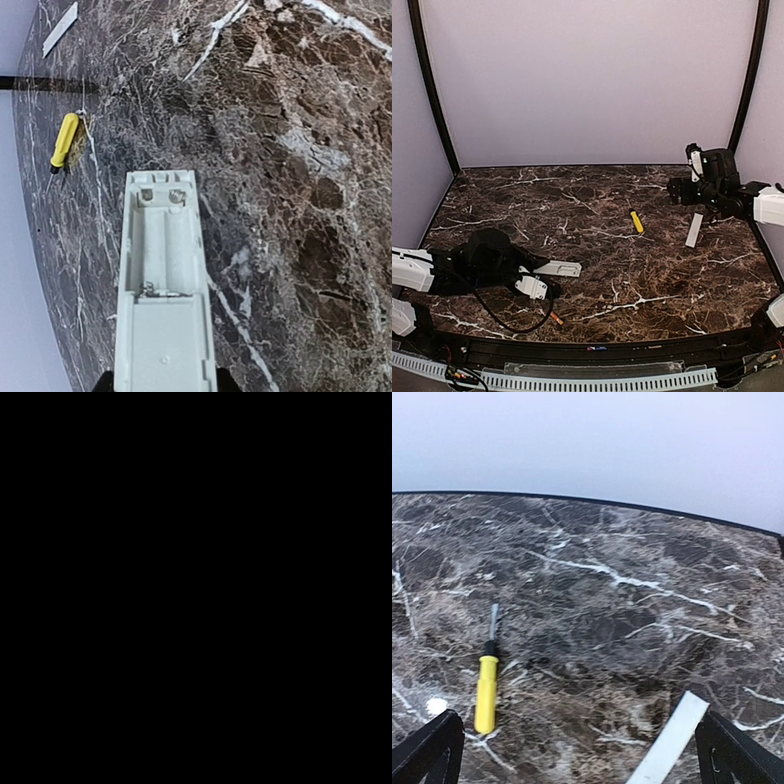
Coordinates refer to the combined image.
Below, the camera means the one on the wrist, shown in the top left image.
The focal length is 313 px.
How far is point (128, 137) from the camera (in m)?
0.27
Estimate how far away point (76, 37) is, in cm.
34.9
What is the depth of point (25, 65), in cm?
58.4
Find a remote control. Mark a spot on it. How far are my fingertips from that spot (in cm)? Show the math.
Where the fingertips would meet: at (166, 382), depth ≈ 9.2 cm
Remote control: at (165, 298), depth ≈ 9.4 cm
Ahead = object depth - fingertip depth = 9.4 - 9.2 = 0.2 cm
Right of the fingertips ≈ -0.1 cm
Down from the fingertips ≈ -2.9 cm
Distance = √(ahead² + right² + down²) = √(0.2² + (-0.1)² + (-2.9)²) = 2.9 cm
